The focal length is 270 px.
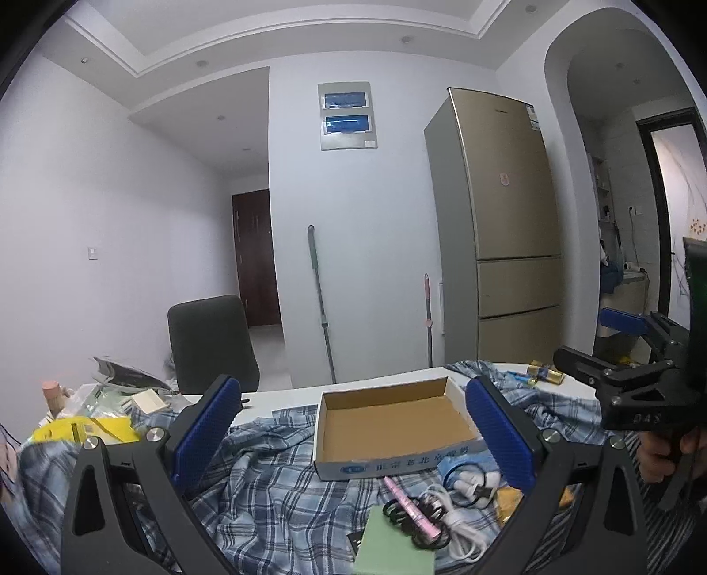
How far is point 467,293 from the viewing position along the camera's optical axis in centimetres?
120.1

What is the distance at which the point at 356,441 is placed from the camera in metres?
0.379

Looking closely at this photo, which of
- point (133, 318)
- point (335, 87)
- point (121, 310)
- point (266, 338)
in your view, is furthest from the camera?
point (266, 338)

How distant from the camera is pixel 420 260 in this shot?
1529 millimetres

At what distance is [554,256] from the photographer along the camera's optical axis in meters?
1.052

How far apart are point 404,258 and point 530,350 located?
856mm

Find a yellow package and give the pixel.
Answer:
(84, 429)

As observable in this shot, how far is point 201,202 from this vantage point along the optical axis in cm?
286.2

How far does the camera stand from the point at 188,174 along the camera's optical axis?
8.056ft

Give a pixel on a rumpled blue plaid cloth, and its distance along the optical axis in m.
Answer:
[274, 491], 0.265 m

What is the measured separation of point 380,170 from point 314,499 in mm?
1547

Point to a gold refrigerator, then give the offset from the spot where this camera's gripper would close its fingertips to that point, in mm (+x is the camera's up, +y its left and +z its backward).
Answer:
(504, 221), offset (367, -653, -883)

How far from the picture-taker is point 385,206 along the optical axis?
1.473m

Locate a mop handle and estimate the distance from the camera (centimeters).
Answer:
(321, 301), 151.9 centimeters

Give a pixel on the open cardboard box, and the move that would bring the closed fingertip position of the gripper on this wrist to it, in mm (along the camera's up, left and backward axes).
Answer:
[391, 423], offset (-173, -64, -288)

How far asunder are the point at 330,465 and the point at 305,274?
128.3cm

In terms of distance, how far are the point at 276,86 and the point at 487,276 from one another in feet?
5.486

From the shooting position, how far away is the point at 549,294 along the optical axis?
1.081 m

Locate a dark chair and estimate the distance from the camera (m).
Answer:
(212,341), 1.032 m

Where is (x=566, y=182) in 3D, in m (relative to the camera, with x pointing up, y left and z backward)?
(0.668, -1.229, -1.102)

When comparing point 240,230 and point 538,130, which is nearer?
point 538,130

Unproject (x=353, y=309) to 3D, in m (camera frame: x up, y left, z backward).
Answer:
(-0.061, 0.002, -1.546)

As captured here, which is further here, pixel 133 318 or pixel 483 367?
pixel 133 318
